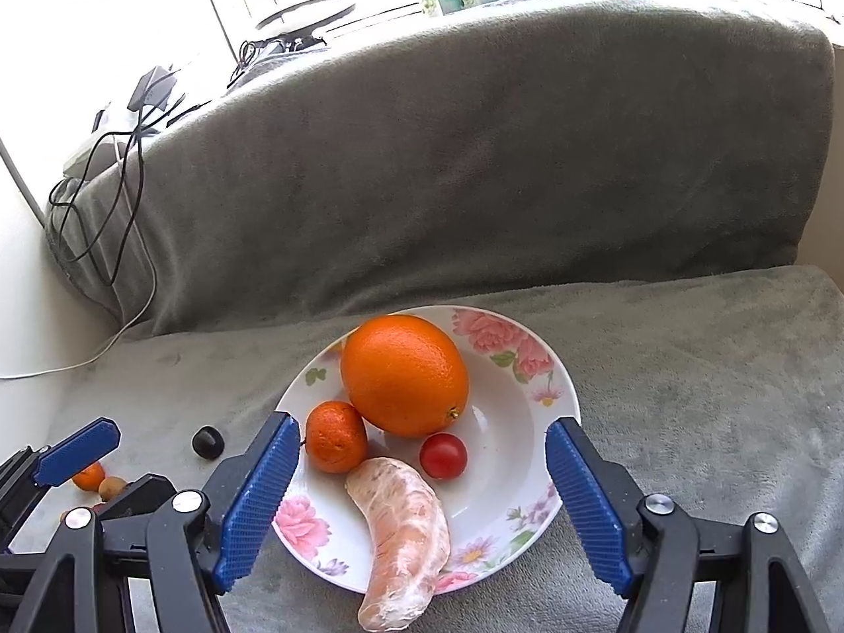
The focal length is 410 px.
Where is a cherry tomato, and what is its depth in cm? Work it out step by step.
Pixel: (444, 456)
Endpoints: (419, 456), (467, 456)
Span in the image = 467 - 419 = 48 px
Physical span ≈ 2.5 cm
Depth = focal length · physical span / span in the image = 410 · 2.5 / 48 = 21.4 cm
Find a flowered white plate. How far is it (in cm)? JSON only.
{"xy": [563, 374], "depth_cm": 20.2}
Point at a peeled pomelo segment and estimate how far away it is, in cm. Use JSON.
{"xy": [399, 546], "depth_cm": 14.7}
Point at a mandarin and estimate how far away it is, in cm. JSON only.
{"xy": [337, 436], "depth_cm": 20.5}
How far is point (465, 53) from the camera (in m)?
0.206
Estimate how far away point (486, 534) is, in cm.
16.6
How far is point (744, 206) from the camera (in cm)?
22.2
